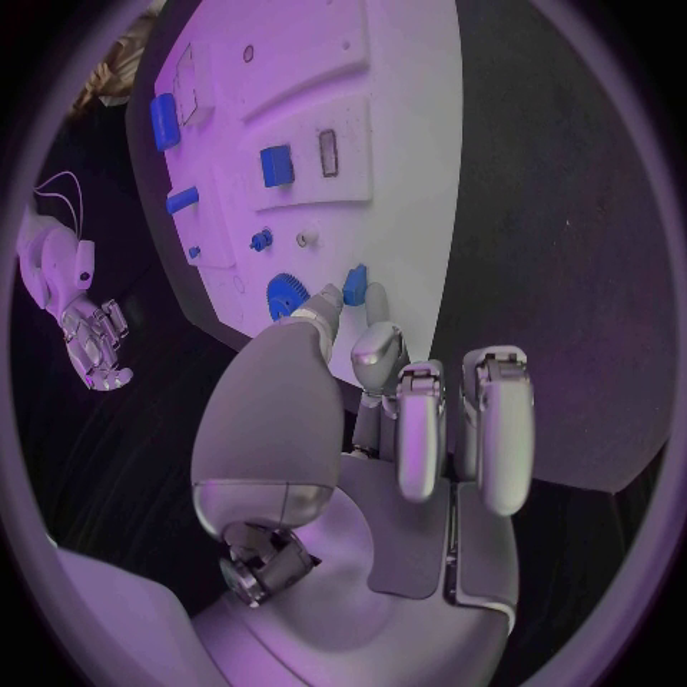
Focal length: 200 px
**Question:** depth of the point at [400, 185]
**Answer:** 10.5 cm

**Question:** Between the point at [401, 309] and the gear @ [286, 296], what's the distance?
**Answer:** 11.2 cm

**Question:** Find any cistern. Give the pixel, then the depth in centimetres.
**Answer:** Not visible

